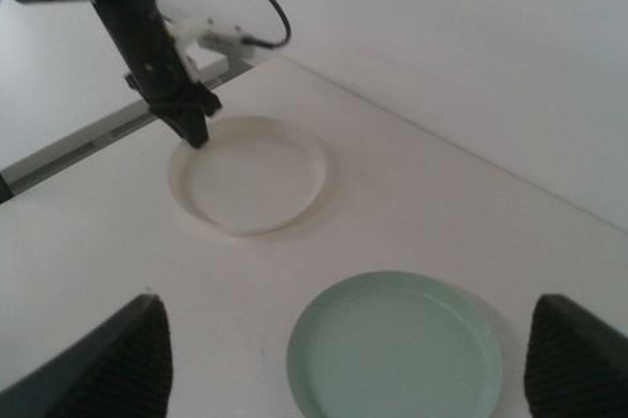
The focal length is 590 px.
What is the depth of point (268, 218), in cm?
66.0
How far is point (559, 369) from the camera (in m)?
0.105
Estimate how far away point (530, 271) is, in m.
0.591
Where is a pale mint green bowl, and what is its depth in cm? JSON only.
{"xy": [394, 352], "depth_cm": 53.2}
